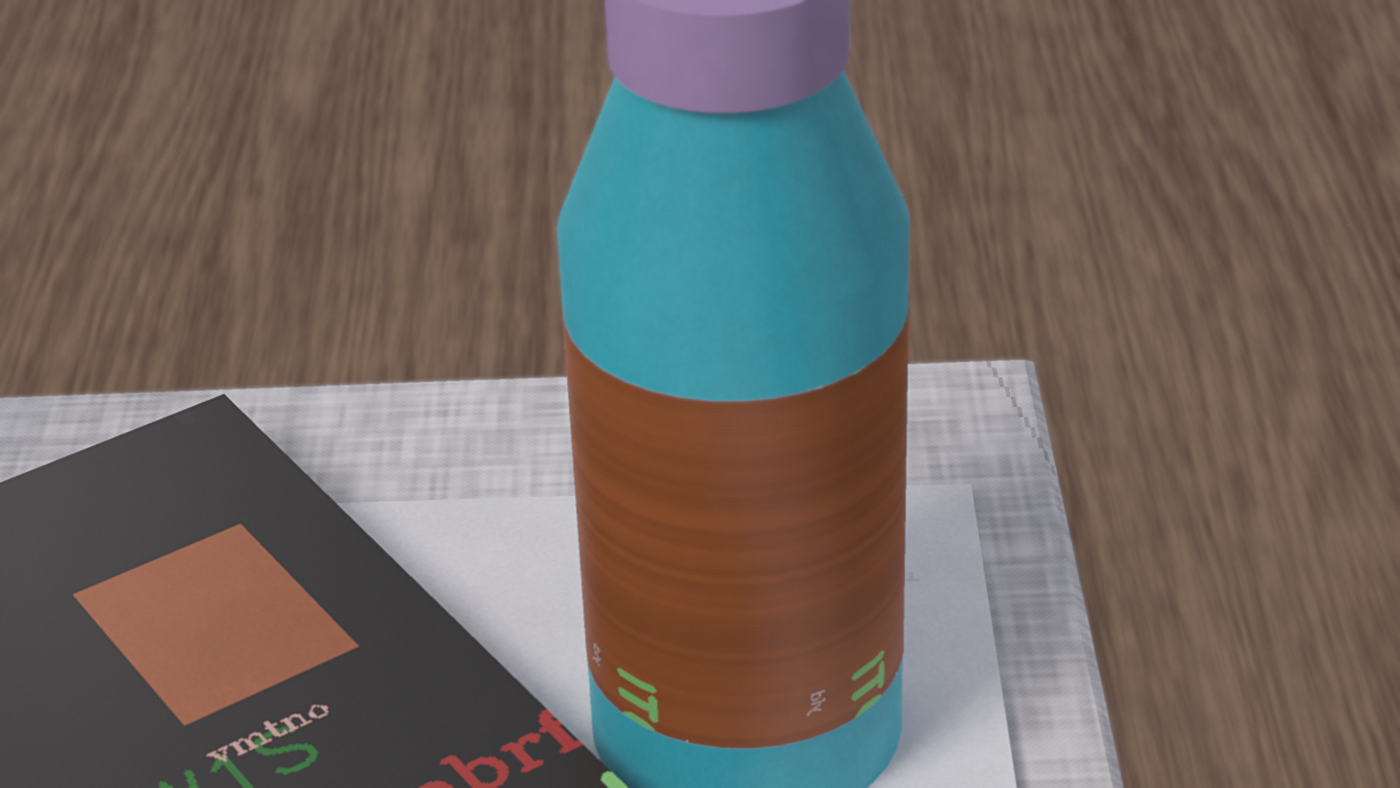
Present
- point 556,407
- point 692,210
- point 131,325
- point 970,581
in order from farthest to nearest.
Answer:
point 131,325 > point 556,407 > point 970,581 > point 692,210

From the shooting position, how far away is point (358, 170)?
205.6 centimetres

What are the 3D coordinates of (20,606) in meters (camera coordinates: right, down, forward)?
(-0.101, 0.032, 0.418)

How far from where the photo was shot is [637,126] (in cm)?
34.3

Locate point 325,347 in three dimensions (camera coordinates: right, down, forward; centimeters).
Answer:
(-25.0, -3.1, 186.7)

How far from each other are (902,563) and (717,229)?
6.9cm

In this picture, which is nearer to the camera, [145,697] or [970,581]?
[145,697]

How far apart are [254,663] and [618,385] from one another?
8.4 cm

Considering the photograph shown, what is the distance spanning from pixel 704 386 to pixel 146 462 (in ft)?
0.43

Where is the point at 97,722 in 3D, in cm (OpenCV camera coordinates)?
(-8.5, 4.6, 39.6)

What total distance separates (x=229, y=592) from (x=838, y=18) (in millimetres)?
141

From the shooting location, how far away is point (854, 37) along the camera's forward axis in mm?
2202

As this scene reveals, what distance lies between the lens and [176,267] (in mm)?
1955

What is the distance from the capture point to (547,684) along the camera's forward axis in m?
0.42

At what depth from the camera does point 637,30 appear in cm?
33.4

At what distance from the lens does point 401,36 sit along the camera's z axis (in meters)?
2.23

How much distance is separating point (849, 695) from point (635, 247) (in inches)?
3.03

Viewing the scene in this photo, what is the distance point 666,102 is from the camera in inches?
13.28

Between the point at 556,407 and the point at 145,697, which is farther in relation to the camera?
the point at 556,407

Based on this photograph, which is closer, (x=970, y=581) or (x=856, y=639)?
(x=856, y=639)

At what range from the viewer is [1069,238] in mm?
1950

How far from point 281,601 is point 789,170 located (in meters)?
0.12

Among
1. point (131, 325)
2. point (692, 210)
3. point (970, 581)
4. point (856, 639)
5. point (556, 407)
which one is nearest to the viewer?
point (692, 210)
